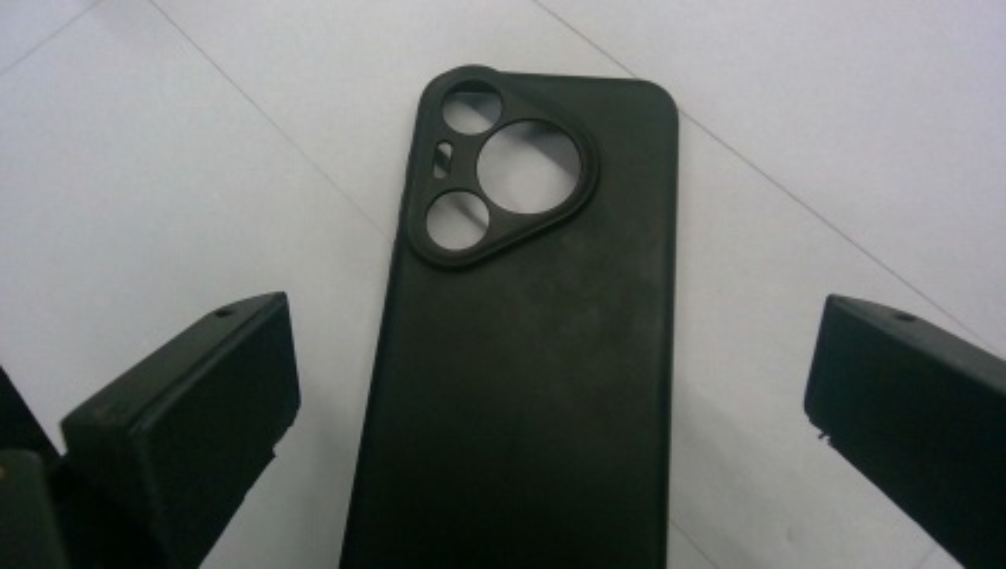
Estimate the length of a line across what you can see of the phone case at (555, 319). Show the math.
Actual span: about 7.5 cm
Edges: (386, 315), (671, 322)
Span in pixels = sqrt((671 - 386)^2 + (322 - 315)^2) = 285 px
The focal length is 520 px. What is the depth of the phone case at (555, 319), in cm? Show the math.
Depth = focal length * actual span / span in pixels = 520 * 7.5 / 285 = 13.7 cm
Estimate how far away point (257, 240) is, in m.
0.158
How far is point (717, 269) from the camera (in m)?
0.147
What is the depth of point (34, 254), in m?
0.162
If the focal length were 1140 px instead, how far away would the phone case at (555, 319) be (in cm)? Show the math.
Depth = focal length * actual span / span in pixels = 1140 * 7.5 / 285 = 30.0 cm
